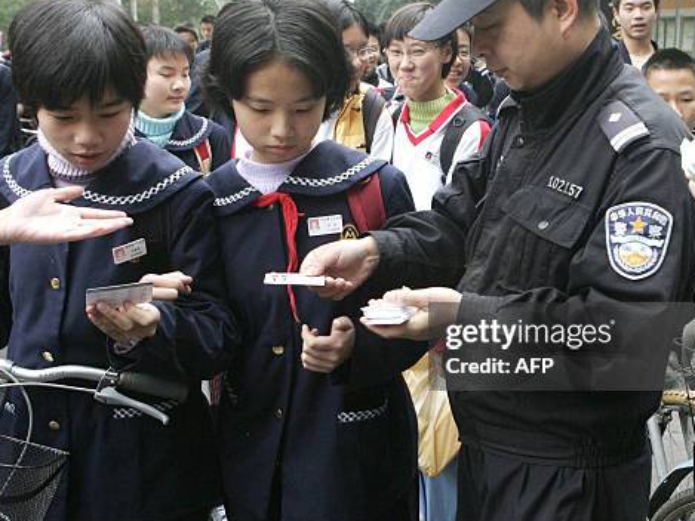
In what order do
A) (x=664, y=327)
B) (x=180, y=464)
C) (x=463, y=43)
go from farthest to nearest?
(x=463, y=43)
(x=180, y=464)
(x=664, y=327)

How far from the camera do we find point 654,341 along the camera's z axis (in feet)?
6.07

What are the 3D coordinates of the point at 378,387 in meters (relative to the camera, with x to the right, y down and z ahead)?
(0.07, 0.28, 2.29)

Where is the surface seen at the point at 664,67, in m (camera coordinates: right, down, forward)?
(1.26, -0.77, 4.03)

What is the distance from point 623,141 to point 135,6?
34.0m

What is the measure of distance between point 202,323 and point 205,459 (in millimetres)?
357

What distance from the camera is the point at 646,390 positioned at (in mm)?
1927

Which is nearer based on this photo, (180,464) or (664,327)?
(664,327)

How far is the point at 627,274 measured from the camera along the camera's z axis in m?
1.78

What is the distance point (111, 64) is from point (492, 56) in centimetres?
76

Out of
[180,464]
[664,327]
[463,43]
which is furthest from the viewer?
[463,43]

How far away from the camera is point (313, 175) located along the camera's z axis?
2250 millimetres

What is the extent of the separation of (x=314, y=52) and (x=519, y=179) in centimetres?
52

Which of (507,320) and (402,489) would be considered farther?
(402,489)

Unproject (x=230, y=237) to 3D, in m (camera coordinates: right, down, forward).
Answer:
(-0.26, -0.05, 2.25)

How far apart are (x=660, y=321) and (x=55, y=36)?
1.30 meters

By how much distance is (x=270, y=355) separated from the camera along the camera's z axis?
2.22 meters

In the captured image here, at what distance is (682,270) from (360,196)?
0.74 m

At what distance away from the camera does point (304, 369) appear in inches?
87.5

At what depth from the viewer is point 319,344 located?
2.05m

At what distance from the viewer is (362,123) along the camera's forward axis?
4357 mm

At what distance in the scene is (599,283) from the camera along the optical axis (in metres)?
1.81
